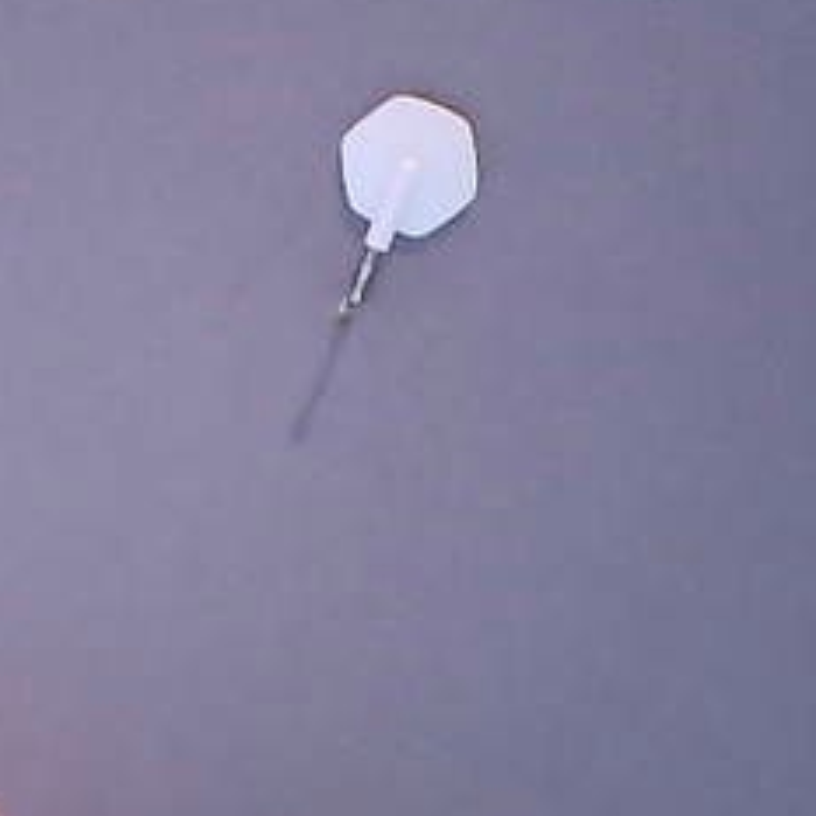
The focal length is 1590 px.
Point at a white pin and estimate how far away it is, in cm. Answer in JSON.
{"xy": [408, 166], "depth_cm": 35.6}
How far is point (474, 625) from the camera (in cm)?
38.5
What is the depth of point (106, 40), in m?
0.363
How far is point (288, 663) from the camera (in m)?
0.399
